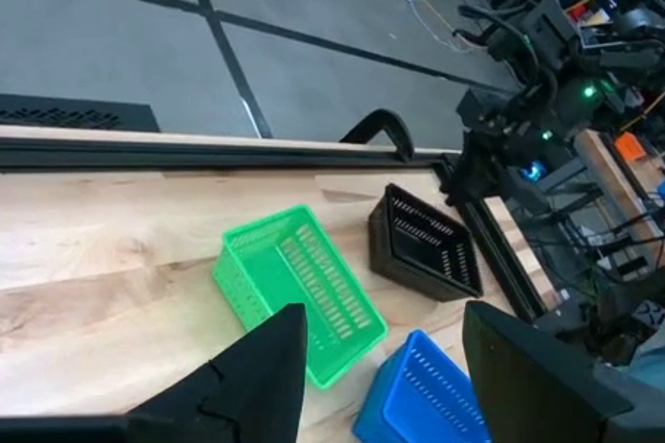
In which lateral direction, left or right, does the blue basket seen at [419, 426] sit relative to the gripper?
Right

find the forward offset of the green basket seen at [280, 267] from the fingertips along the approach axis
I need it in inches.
14 in

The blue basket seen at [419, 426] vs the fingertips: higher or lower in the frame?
Lower

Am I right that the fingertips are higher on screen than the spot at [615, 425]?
Yes

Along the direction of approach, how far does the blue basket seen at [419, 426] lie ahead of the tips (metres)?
0.30 m

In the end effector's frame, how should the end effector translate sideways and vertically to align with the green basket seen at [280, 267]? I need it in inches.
3 in left; 5 in down

